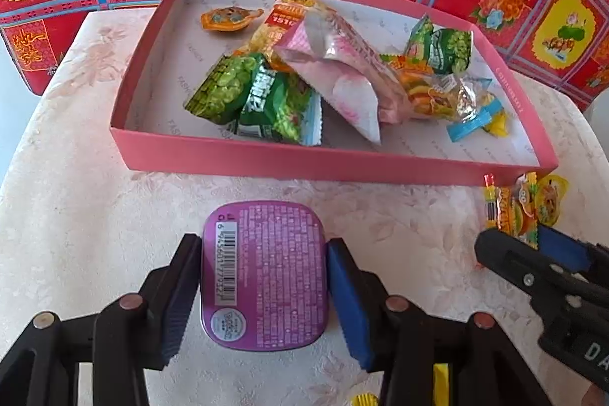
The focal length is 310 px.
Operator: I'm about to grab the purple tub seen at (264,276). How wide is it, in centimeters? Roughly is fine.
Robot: Something like 5 centimeters.
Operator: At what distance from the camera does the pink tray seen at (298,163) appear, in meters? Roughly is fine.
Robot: 0.13 meters, roughly.
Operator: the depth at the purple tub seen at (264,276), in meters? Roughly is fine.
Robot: The purple tub seen at (264,276) sits about 0.10 meters away.
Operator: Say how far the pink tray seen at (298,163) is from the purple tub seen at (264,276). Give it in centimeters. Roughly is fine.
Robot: Roughly 5 centimeters in a straight line.
